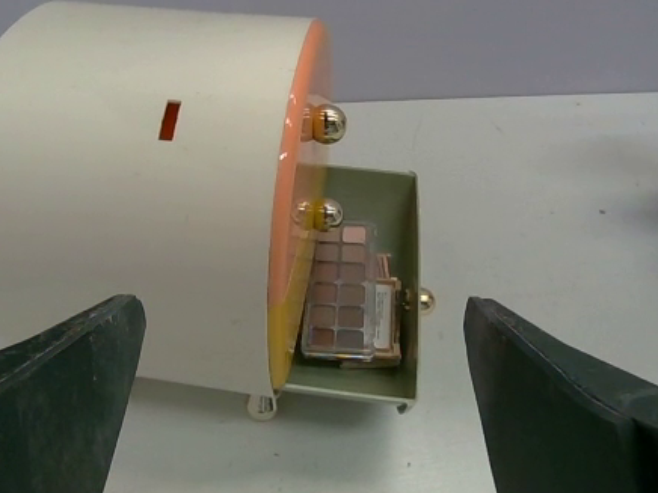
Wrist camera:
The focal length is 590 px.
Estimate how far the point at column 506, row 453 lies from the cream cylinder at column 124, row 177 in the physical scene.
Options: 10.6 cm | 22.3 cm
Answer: 22.3 cm
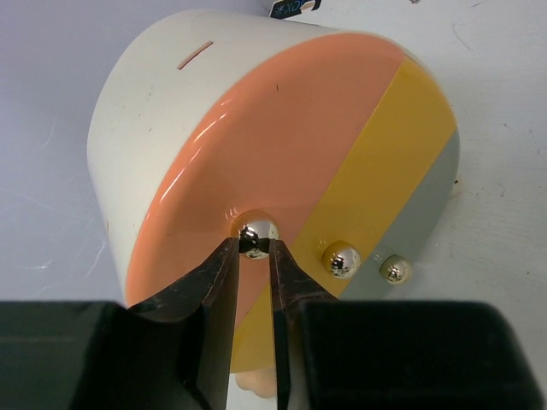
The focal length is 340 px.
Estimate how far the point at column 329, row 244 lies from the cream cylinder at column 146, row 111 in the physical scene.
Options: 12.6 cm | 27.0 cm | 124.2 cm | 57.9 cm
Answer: 12.6 cm
